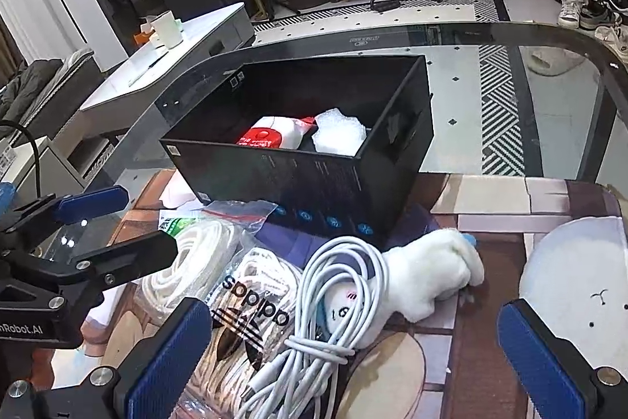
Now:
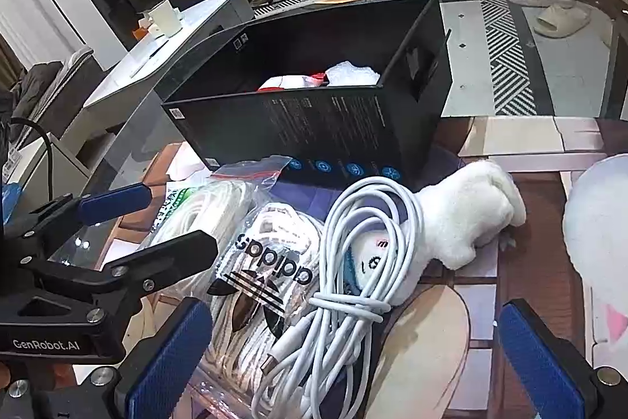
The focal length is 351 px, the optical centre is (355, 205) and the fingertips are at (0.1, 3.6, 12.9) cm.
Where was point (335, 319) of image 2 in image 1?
[307, 359]
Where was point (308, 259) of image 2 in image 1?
[286, 303]
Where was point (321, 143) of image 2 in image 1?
[304, 196]
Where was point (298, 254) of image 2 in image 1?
[277, 298]
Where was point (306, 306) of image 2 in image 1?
[282, 345]
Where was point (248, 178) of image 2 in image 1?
[237, 220]
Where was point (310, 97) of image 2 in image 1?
[296, 158]
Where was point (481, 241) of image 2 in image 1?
[441, 298]
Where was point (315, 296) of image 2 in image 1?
[290, 338]
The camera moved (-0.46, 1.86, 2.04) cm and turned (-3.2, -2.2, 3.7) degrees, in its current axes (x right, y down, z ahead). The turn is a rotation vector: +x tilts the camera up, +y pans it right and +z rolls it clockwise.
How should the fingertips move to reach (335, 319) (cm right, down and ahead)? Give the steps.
In image 1: (307, 359)
Lens distortion: too large to triangulate
Depth ≈ 13.3 cm
Right of the camera ≈ -0.8 cm
Down from the camera ≈ 4.5 cm
Offset = (right, down, depth) − fingertips = (-0.8, 4.5, 13.3) − (0.1, 3.6, 12.9) = (-0.9, 0.9, 0.4) cm
Between the fingers? yes
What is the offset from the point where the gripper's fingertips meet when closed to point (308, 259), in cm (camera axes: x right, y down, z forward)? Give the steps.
In image 1: (286, 303)
Lens distortion: too large to triangulate
Depth ≈ 16.4 cm
Right of the camera = (x − centre x) × depth / focal length = (308 − 355) × 16.4 / 351 = -2.2 cm
Down from the camera = (y − centre y) × depth / focal length = (259 − 205) × 16.4 / 351 = 2.5 cm
Offset = (right, down, depth) − fingertips = (-2.2, 2.5, 16.4) − (0.1, 3.6, 12.9) = (-2.3, -1.1, 3.5) cm
Between the fingers? no
